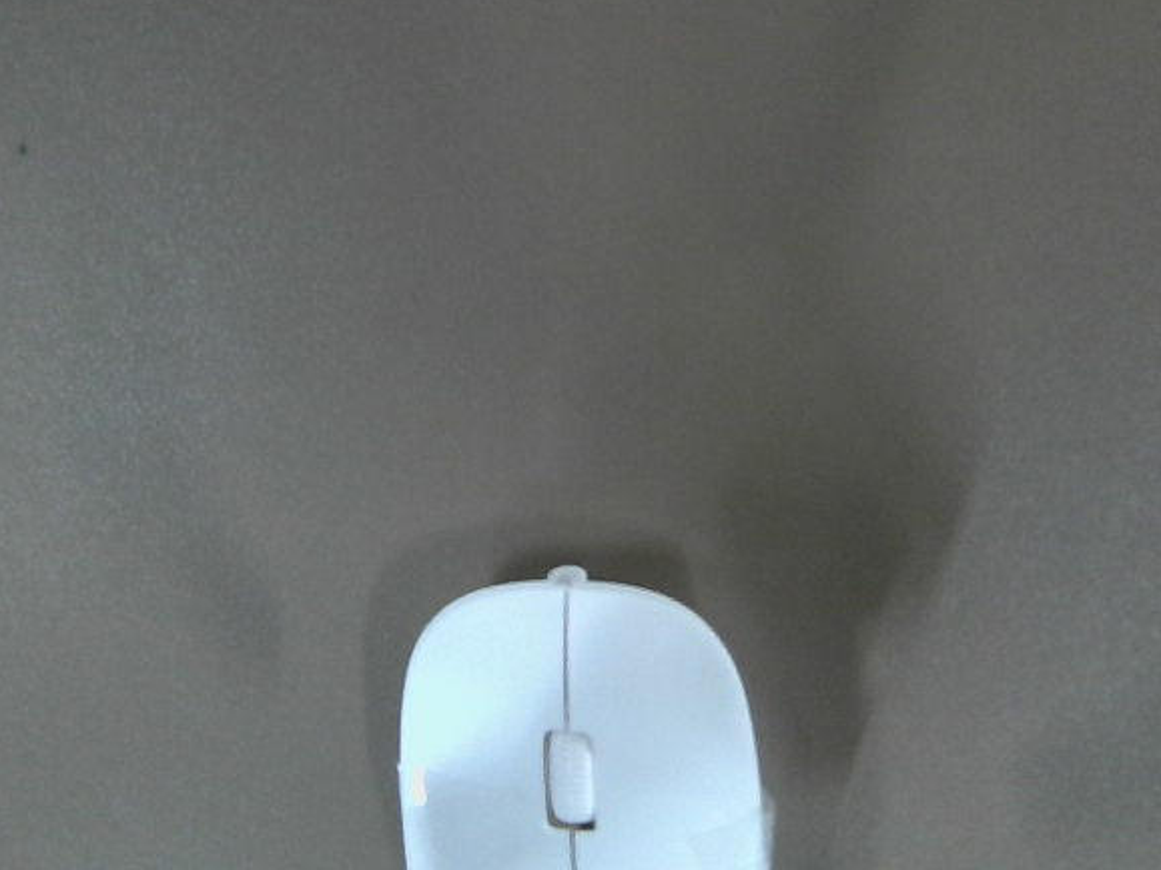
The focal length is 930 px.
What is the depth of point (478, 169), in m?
0.136
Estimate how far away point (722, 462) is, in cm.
14.4
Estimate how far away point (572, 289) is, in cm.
13.9
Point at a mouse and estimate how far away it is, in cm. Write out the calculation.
Position in the image: (578, 724)
Endpoints: (402, 717), (750, 717)
Size in the image = 750 − 402 = 348 px
Actual size ≈ 5.5 cm
Depth = focal length × actual size ÷ size in the image = 930 × 5.5 ÷ 348 = 14.7 cm
